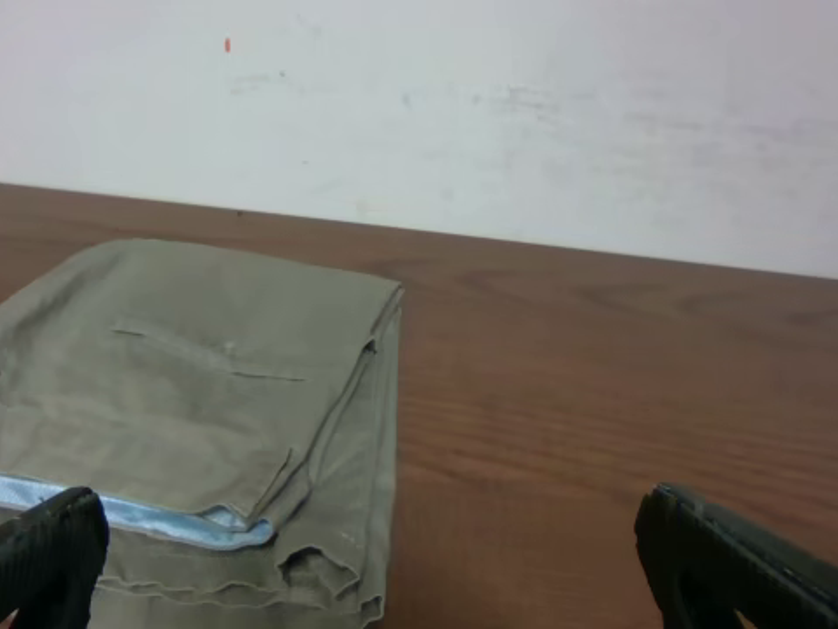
(1) Check whether the grey trousers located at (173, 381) sits less than 40 centimetres away from the jaw tips.
a. No b. Yes
Solution: b. Yes
